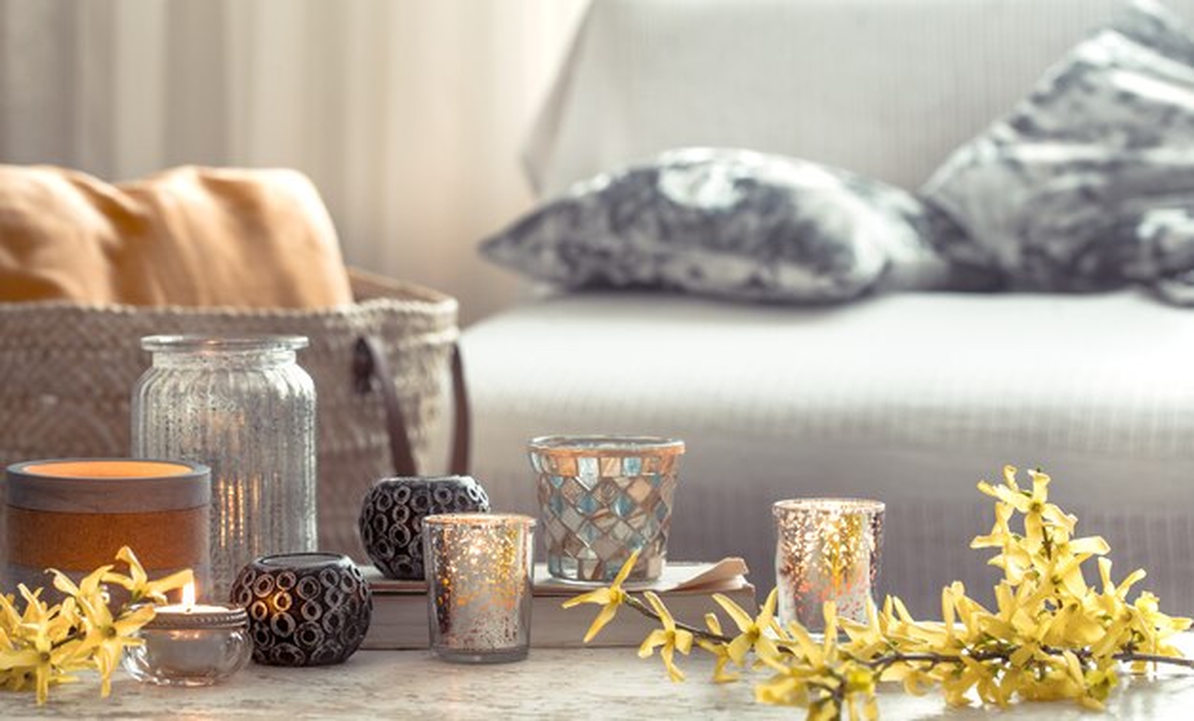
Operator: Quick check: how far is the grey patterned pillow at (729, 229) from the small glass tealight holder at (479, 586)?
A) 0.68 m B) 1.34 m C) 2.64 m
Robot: B
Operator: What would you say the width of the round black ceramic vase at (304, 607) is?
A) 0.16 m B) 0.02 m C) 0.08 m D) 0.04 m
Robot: C
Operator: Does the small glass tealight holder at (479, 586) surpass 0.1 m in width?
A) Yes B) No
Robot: B
